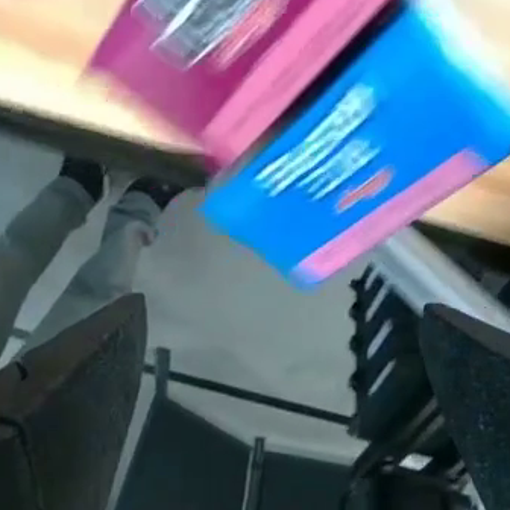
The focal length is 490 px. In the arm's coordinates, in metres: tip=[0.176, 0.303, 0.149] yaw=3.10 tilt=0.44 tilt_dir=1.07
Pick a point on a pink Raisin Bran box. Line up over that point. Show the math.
Pink Raisin Bran box: pixel (223, 37)
Going straight down, the gripper lands at: (302, 239)
Error right in the image ≈ -0.022 m
Error up in the image ≈ 0.049 m
Image right, in the arm's axes = (cos(yaw), sin(yaw)) = (cos(3.10), sin(3.10)) = (-0.999, 0.042)
Image up, in the arm's axes = (-sin(yaw), cos(yaw)) = (-0.042, -0.999)
Move = error right * image right + error up * image up = -0.022 * (-0.999, 0.042) + 0.049 * (-0.042, -0.999) = (0.020, -0.050) m
New position = tip + move = (0.176, 0.303) + (0.020, -0.050) = (0.196, 0.253) m
Distance to move = sqrt(0.020^2 + (-0.050)^2) = 0.054 m
Already lined up (within 0.02 m)? 0.054 >= 0.02, so no
